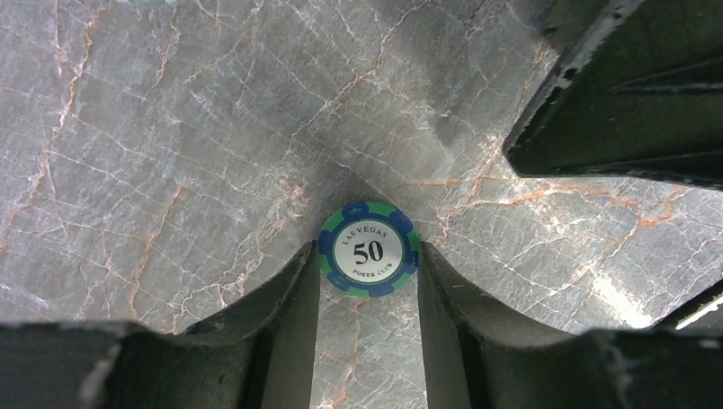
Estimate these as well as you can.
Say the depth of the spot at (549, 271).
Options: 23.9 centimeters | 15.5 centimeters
15.5 centimeters
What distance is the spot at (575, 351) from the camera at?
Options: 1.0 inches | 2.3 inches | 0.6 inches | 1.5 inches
1.5 inches
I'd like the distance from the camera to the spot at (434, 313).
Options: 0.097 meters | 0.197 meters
0.097 meters
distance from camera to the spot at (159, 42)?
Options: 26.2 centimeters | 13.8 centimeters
13.8 centimeters
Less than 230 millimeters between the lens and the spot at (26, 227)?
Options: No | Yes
Yes
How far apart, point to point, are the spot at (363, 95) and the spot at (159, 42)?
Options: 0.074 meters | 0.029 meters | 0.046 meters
0.074 meters
